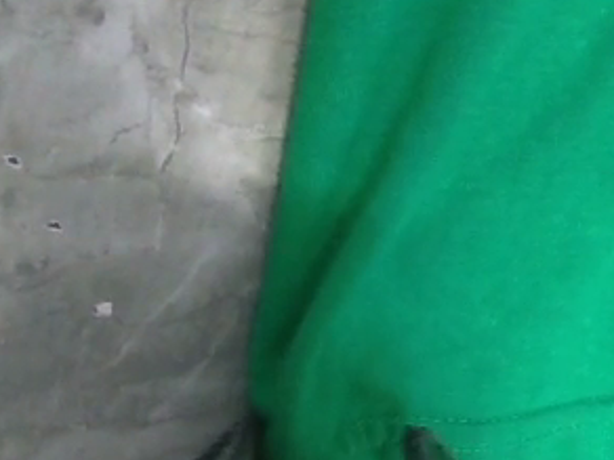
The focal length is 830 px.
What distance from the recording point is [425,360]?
155 millimetres

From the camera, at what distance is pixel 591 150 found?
0.506 feet

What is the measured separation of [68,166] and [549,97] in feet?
0.267

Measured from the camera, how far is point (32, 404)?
0.418ft

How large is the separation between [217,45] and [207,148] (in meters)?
0.015

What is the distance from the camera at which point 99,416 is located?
13.4 cm

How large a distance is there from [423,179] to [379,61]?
0.070 feet

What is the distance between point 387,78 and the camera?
13.1cm

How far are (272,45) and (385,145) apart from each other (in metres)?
0.026

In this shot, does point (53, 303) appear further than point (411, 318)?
No

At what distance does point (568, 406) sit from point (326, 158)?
0.287 ft

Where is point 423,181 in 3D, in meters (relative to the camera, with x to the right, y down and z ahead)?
(0.020, -0.008, 0.139)

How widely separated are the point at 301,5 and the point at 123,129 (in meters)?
0.030

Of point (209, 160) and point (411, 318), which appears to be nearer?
point (209, 160)

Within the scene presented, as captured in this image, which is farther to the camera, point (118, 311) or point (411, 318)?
point (411, 318)

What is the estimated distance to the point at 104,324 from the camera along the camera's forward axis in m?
0.128

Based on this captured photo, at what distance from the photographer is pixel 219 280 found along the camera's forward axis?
13.4 cm

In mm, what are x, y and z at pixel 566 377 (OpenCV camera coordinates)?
(56, 32, 173)

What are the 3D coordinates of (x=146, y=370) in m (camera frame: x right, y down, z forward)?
(-0.026, 0.023, 0.134)

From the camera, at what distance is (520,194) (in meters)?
0.150

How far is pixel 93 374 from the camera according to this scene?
0.427 feet
